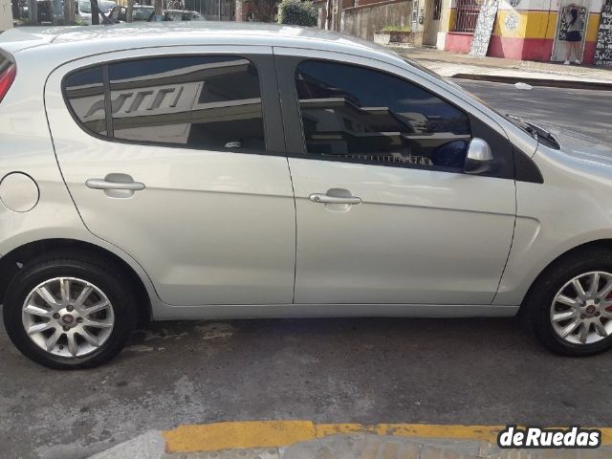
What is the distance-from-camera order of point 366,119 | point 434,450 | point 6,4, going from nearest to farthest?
point 434,450 < point 366,119 < point 6,4

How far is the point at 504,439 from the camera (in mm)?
2902

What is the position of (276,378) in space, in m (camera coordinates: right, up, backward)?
(-0.16, -0.79, -3.39)

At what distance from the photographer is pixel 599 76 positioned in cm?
1841

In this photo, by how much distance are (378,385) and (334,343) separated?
1.56 ft

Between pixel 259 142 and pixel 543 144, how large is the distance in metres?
1.56

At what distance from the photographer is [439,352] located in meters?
3.70

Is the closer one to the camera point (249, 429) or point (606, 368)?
point (249, 429)

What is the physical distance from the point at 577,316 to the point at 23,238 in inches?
116

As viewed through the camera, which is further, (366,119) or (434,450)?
(366,119)

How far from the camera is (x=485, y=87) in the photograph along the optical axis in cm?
1562

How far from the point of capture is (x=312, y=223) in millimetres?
3229

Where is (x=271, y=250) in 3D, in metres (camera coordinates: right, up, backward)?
(-0.18, -0.11, -3.27)

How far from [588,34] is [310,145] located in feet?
69.0

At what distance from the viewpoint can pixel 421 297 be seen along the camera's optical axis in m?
3.47

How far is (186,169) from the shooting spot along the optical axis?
313 cm

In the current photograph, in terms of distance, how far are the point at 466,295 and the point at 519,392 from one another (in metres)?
0.57

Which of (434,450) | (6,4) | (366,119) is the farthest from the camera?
(6,4)

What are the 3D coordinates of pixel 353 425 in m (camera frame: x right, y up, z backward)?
(0.22, -0.93, -3.01)

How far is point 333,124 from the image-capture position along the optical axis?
3.28 metres

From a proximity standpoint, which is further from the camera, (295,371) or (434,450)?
(295,371)

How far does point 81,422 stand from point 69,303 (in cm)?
61

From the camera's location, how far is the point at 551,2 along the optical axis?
2070cm
